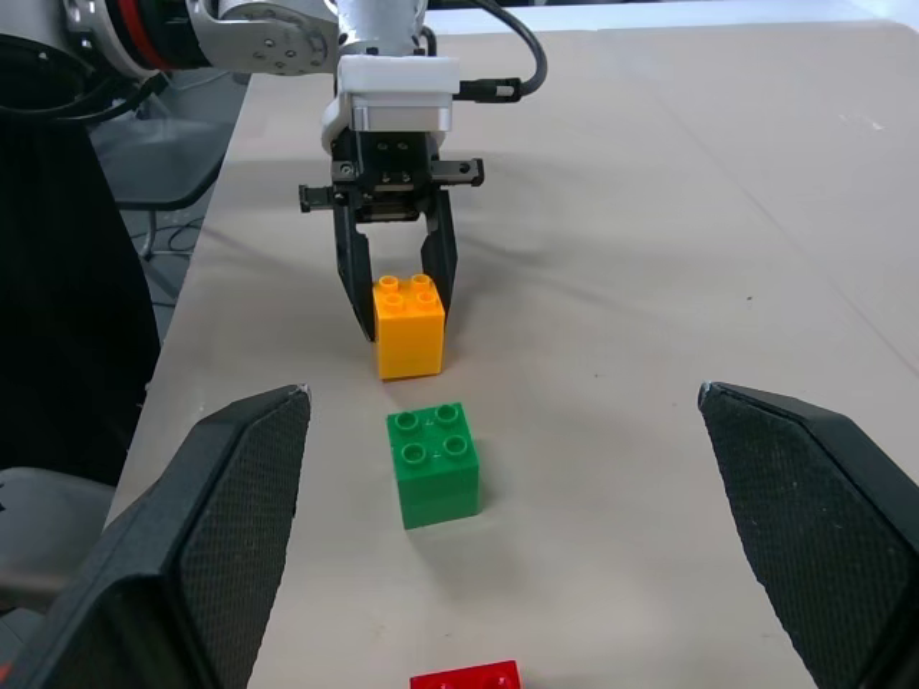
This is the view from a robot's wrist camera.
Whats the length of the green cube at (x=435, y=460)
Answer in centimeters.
It comes to about 4.2 centimeters.
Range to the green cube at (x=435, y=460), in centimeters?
20.0 centimeters, roughly.
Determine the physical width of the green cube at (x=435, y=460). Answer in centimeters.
2.9 centimeters, roughly.
